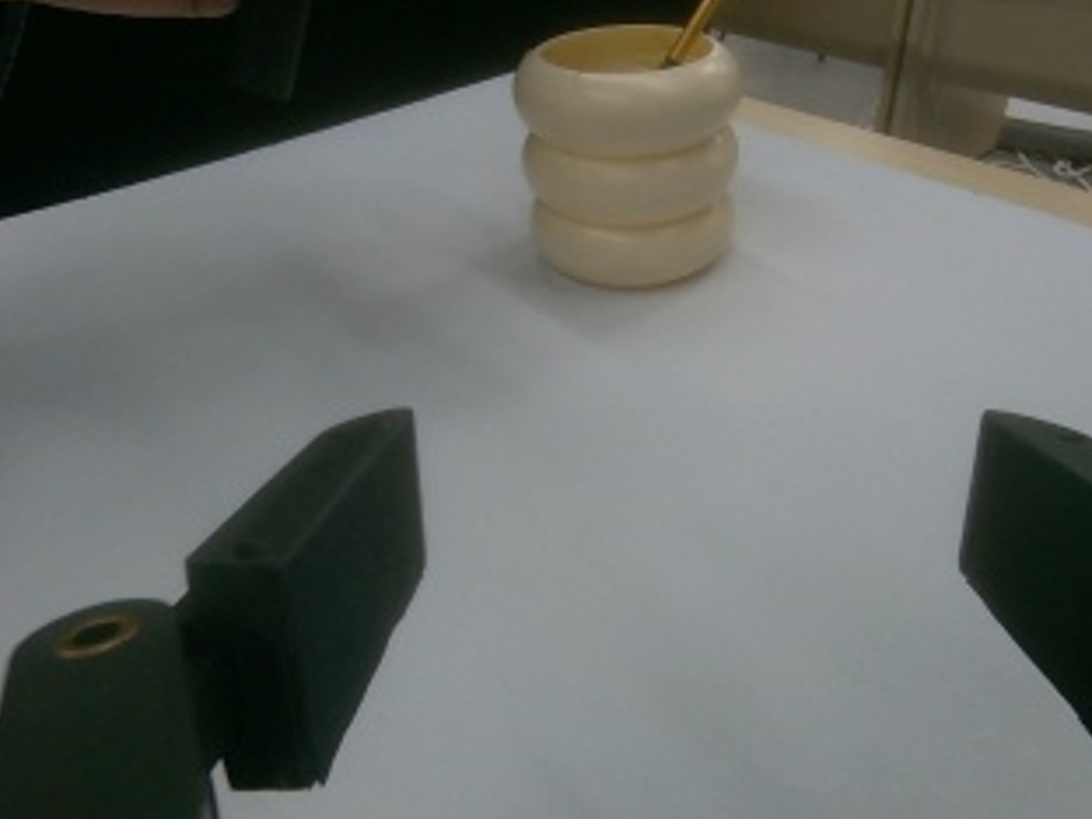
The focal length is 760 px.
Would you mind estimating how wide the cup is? Something like 3.9 inches.
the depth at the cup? 12.5 inches, roughly.
